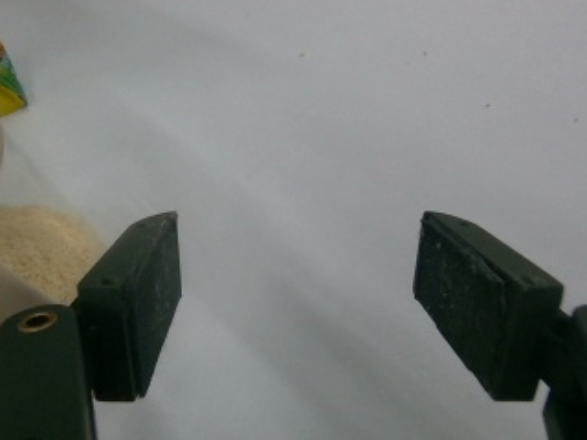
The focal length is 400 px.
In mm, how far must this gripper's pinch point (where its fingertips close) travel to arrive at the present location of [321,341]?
52

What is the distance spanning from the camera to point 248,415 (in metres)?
0.13

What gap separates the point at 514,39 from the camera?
236mm

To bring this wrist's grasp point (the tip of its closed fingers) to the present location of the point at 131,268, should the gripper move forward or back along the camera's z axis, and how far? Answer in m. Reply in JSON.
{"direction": "back", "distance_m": 0.042}

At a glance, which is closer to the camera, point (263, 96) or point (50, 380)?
point (50, 380)

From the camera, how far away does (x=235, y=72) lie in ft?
0.78

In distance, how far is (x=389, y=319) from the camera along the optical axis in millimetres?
149

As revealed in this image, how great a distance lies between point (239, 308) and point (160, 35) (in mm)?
205

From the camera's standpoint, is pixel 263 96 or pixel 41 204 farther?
pixel 263 96

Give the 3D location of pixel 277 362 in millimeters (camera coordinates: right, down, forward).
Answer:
(-6, 51, 143)

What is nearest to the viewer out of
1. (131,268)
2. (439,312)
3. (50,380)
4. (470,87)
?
(50,380)

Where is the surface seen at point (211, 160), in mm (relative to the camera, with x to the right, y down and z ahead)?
(-41, -30, 199)

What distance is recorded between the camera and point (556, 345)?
6.8cm

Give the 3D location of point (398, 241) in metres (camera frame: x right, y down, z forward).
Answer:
(0.043, 0.009, 0.167)

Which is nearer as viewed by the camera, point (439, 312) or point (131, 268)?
point (131, 268)

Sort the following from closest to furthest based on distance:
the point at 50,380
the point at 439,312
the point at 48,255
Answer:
1. the point at 50,380
2. the point at 439,312
3. the point at 48,255

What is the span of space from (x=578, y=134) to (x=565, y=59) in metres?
0.06

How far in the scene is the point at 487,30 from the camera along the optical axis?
24.2 cm

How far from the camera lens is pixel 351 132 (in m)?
0.20

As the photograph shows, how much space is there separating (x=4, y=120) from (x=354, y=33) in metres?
0.22

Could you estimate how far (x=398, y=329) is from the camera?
0.15 m

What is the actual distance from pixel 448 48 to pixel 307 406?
208 millimetres

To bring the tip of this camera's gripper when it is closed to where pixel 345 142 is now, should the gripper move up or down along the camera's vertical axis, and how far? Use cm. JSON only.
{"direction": "up", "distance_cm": 4.5}

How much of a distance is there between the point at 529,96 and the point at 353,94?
0.09 metres

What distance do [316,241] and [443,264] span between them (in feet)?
0.27

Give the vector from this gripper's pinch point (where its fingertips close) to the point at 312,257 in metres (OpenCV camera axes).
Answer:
(0.006, 0.009, 0.053)

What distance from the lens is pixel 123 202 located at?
7.39 inches
